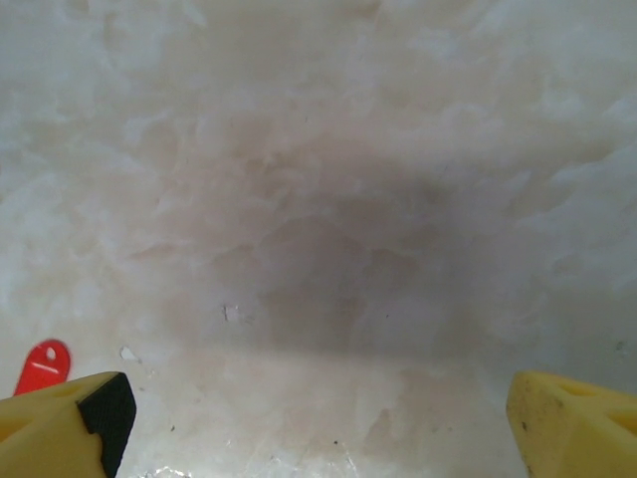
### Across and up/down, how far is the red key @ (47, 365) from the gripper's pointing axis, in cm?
Left by 12.4 cm, down by 5.5 cm.

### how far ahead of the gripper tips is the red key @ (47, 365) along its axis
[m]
0.066 m.

